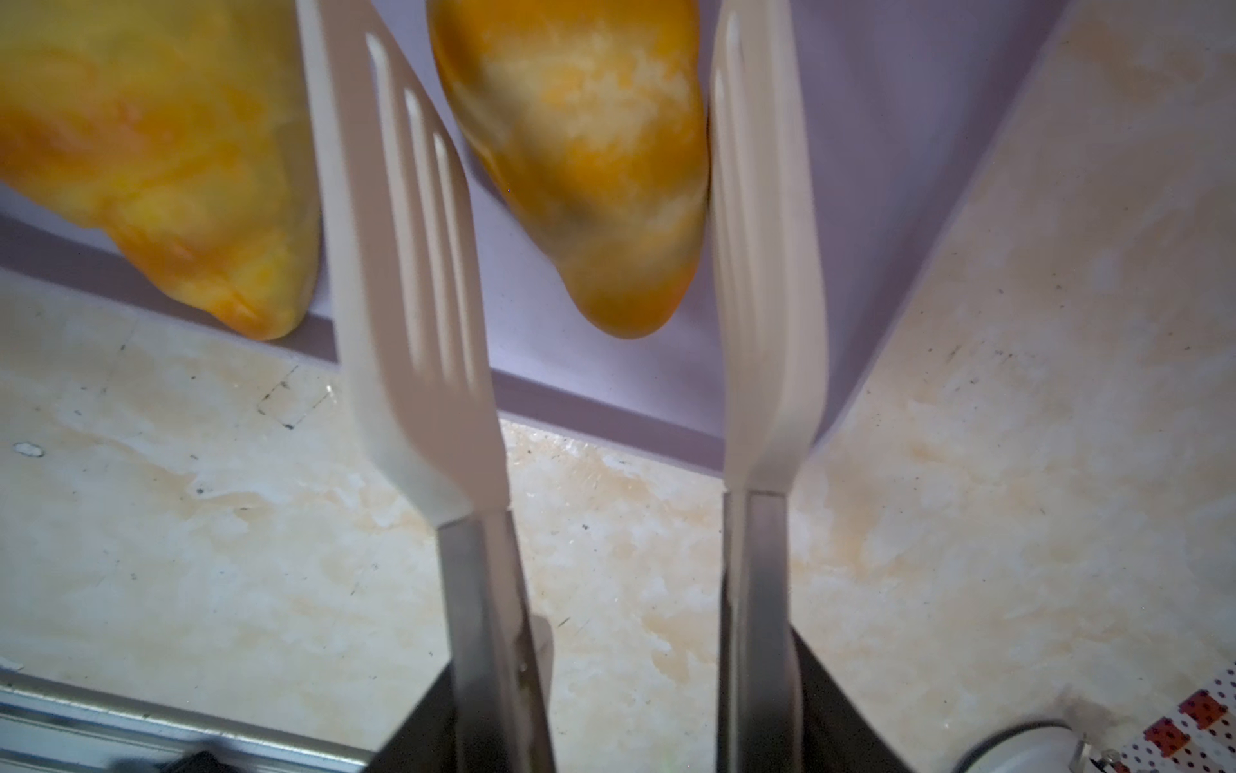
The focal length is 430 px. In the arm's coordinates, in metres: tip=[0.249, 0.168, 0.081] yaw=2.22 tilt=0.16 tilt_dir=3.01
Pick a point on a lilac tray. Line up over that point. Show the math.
Lilac tray: at (911, 71)
Going straight down, the gripper lands at: (599, 450)
Error right in the picture: about 0.089 m
Error up in the picture: about 0.113 m
Picture right, in the arm's axes = (cos(yaw), sin(yaw)) = (cos(2.22), sin(2.22)) = (-0.605, 0.797)
Picture up, in the arm's axes = (-sin(yaw), cos(yaw)) = (-0.797, -0.605)
Move = error right * picture right + error up * picture up = 0.089 * (-0.605, 0.797) + 0.113 * (-0.797, -0.605) = (-0.144, 0.003) m
New position = tip + move = (0.249, 0.168) + (-0.144, 0.003) = (0.105, 0.171) m
Length of the move = sqrt((-0.144)^2 + 0.003^2) = 0.144 m
Lined up to begin with (within 0.02 m)? 0.144 >= 0.02, so no
